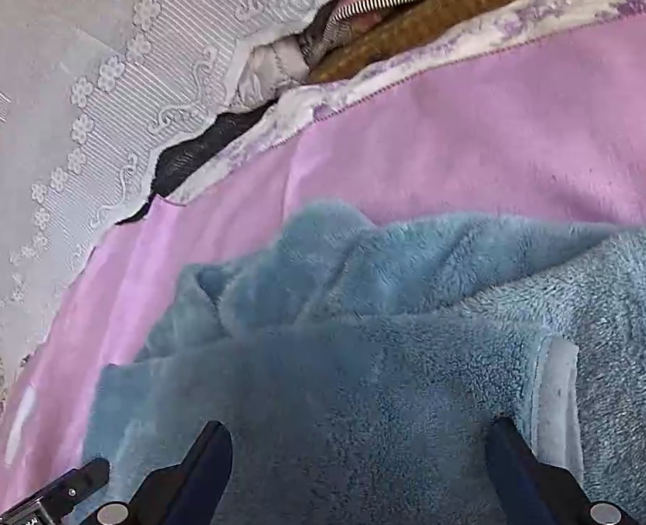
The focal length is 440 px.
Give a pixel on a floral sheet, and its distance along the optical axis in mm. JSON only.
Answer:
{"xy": [501, 37], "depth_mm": 206}

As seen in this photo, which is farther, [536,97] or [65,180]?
[65,180]

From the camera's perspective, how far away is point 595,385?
8.3 centimetres

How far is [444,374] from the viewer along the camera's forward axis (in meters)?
0.11

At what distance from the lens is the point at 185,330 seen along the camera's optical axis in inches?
9.74

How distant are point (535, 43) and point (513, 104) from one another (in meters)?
0.05

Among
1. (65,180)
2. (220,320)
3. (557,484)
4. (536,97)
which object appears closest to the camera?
(557,484)

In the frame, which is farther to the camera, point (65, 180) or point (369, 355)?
point (65, 180)

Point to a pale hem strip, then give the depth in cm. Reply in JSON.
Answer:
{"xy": [558, 399], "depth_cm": 8.7}

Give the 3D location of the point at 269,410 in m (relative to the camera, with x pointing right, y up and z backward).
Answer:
(-0.020, -0.053, -0.153)

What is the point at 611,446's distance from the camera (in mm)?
74

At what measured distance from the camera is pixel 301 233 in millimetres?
209

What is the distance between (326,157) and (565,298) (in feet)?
0.63

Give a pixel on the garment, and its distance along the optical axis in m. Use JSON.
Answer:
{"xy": [430, 399], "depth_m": 0.111}

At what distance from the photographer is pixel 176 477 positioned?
0.09 m

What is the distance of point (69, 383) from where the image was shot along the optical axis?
1.483 ft

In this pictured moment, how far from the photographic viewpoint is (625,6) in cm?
15.4

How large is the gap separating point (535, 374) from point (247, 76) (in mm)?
467

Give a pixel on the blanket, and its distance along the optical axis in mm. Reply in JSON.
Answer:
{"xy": [383, 458], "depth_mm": 113}

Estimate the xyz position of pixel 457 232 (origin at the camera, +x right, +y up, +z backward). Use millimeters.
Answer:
(44, 11, -140)

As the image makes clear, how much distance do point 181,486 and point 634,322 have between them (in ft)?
0.36
